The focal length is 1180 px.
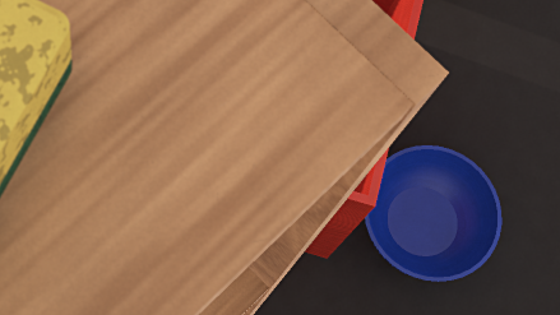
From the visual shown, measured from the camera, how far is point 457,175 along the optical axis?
3.093ft

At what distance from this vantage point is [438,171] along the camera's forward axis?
0.946 m

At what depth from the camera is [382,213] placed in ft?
3.071

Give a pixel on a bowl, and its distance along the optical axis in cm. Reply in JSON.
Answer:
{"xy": [434, 214], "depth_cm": 94.6}

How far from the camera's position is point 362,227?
939 millimetres

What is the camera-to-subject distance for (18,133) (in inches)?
8.46

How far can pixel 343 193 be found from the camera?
316 millimetres

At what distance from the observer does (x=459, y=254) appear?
3.057ft

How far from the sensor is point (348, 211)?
2.594 ft
